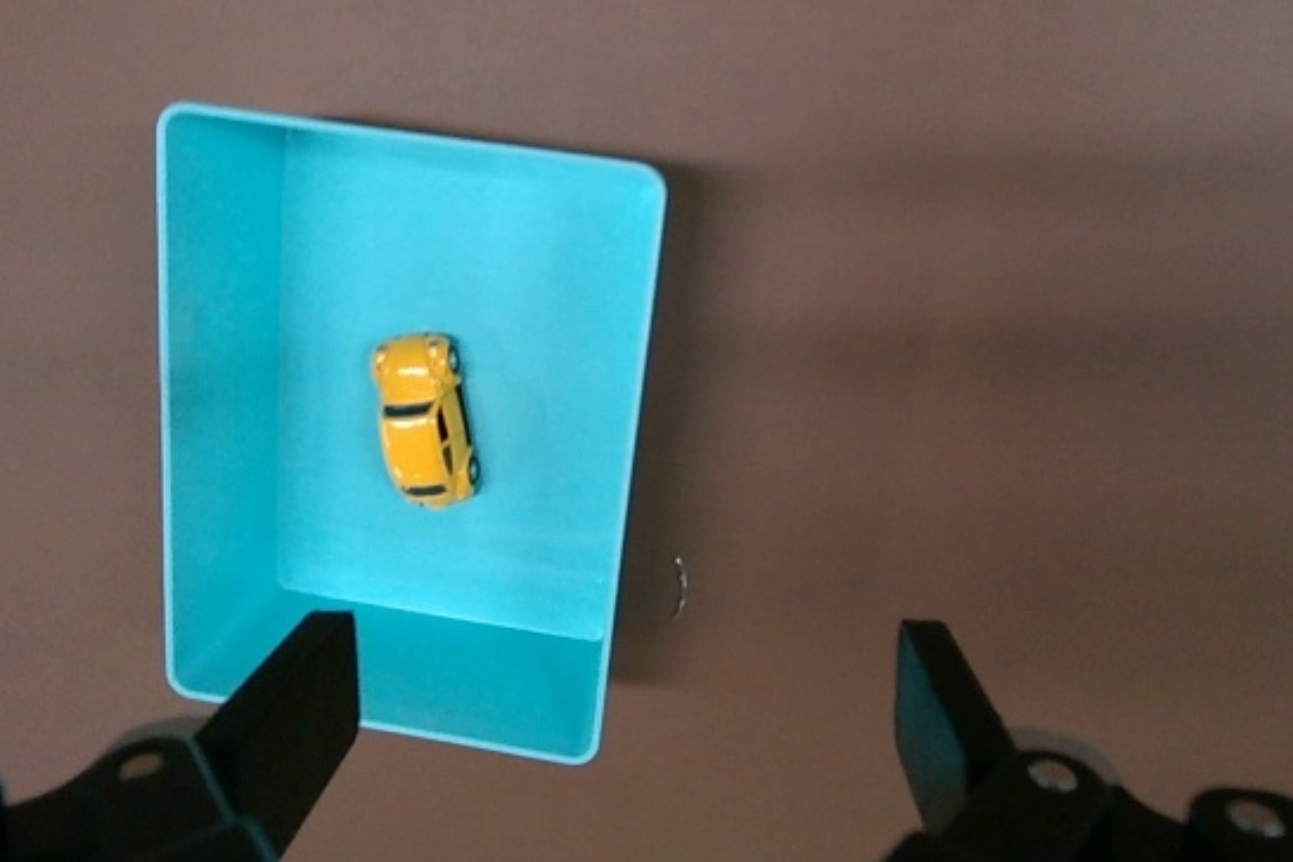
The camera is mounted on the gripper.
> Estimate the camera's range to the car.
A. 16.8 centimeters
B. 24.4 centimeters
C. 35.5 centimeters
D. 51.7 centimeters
D
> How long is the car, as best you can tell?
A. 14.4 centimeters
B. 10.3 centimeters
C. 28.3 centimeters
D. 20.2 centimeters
B
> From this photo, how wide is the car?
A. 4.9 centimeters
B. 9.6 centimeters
A
